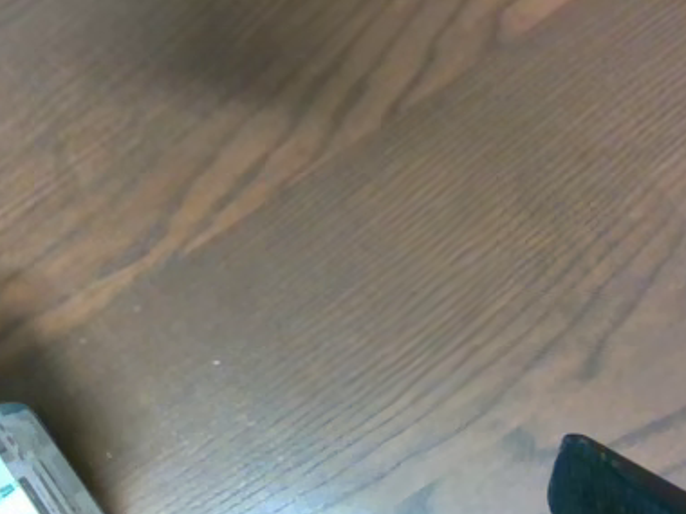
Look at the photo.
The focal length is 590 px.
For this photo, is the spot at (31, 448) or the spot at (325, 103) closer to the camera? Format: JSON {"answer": "spot at (31, 448)"}
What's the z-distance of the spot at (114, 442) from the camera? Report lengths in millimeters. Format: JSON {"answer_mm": 321}
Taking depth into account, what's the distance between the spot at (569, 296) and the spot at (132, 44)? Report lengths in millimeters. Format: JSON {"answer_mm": 293}
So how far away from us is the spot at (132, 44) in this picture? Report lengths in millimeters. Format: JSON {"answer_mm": 345}
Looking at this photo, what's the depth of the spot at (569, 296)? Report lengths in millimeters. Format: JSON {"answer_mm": 338}
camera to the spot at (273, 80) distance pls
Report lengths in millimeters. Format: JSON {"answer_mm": 345}
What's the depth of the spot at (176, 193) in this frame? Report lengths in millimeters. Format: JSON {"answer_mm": 336}
